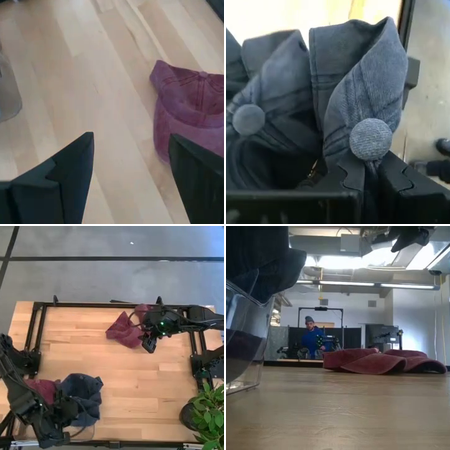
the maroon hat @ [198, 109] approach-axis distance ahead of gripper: 24.2 centimeters
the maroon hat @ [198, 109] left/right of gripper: right
